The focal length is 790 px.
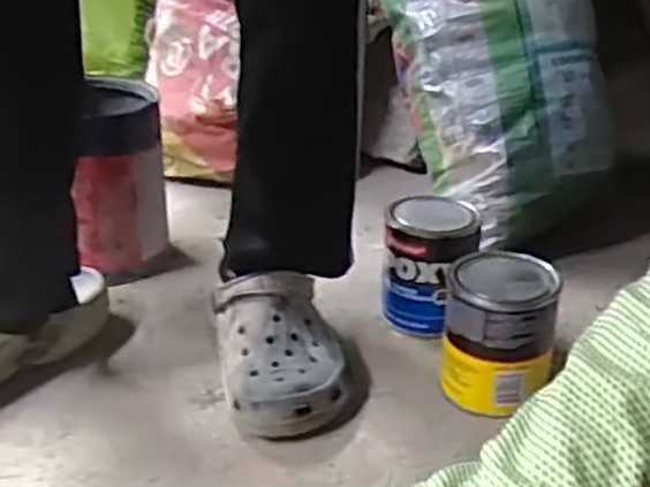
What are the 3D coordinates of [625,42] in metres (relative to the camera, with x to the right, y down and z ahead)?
(0.485, -0.327, 1.231)

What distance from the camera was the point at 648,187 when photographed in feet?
3.619

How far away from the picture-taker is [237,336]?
0.749 m

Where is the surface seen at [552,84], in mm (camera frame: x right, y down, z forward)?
(282, -197, 952)

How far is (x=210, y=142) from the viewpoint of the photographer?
1.129 metres

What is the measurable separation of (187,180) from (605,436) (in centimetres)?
98.0

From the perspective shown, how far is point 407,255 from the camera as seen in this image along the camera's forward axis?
804mm

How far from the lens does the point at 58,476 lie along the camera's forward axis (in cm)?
66.8

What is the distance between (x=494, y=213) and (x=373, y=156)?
0.352 m

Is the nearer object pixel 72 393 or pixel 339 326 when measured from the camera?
pixel 72 393

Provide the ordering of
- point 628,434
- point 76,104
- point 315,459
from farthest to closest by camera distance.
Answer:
point 76,104 → point 315,459 → point 628,434

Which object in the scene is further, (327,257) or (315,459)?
(327,257)

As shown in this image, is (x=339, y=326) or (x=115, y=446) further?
(x=339, y=326)

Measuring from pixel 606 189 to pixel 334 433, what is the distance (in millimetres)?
616

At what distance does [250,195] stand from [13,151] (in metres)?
0.214

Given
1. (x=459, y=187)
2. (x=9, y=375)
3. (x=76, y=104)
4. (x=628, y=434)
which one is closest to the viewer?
(x=628, y=434)

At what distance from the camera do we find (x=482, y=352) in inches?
27.46

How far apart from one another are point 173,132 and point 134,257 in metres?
0.258

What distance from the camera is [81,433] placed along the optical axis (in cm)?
71.2

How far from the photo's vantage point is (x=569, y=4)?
97.1 centimetres

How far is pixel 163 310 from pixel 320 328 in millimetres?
208

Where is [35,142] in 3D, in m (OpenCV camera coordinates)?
(-0.270, -0.095, 0.790)

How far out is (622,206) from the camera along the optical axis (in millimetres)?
1094
